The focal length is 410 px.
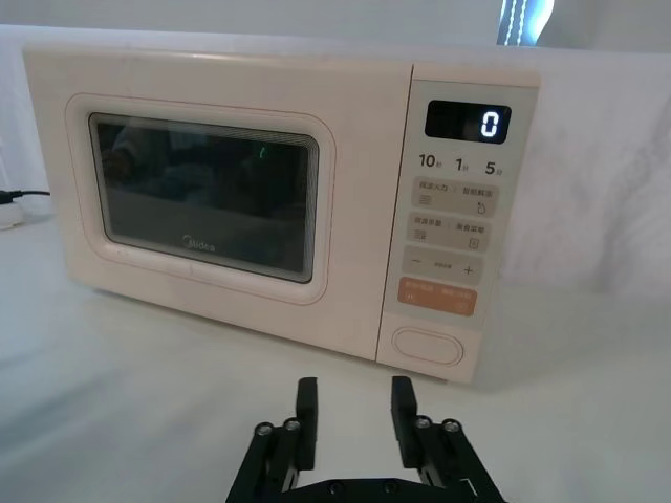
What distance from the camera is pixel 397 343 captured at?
346 millimetres

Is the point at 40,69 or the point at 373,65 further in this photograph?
the point at 40,69

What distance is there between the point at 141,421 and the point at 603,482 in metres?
0.326

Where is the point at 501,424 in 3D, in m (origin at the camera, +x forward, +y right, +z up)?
(0.320, 0.130, -0.133)

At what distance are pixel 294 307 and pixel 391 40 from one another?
1.800 ft

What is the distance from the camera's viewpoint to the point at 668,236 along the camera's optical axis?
0.571 m

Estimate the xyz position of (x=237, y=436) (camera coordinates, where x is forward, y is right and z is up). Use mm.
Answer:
(291, -69, -129)

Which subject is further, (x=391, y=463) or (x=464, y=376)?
(x=464, y=376)

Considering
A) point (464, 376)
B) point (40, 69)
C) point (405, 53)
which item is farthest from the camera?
point (405, 53)

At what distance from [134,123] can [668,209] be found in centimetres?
66.6

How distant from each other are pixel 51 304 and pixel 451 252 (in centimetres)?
40.6

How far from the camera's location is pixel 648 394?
367mm

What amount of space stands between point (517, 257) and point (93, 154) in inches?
22.58

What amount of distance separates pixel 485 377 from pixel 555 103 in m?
0.402

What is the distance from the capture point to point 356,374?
36.1cm

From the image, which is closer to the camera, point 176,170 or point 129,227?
point 176,170

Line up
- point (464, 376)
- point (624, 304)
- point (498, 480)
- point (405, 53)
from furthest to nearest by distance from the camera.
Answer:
point (405, 53)
point (624, 304)
point (464, 376)
point (498, 480)

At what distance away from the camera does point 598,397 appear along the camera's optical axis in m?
0.358

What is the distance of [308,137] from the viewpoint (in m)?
0.311

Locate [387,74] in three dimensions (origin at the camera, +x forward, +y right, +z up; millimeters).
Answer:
(277, 35, 121)

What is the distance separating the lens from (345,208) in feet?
1.050

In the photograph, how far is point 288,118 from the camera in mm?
310

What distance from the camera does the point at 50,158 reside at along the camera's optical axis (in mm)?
397
